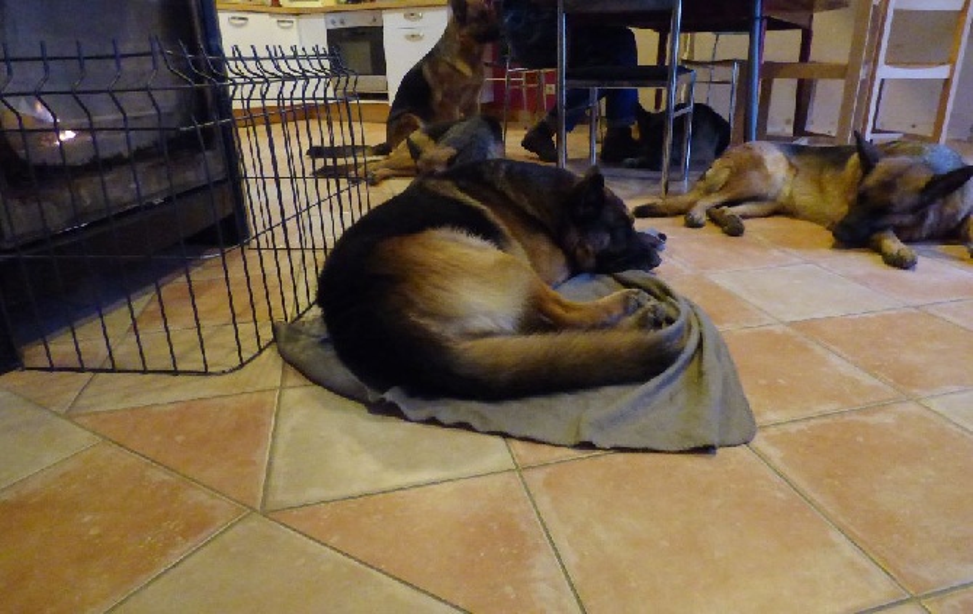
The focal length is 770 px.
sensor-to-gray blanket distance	120.8 cm
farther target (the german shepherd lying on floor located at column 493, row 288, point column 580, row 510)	The german shepherd lying on floor located at column 493, row 288
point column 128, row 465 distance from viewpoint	115.3 cm
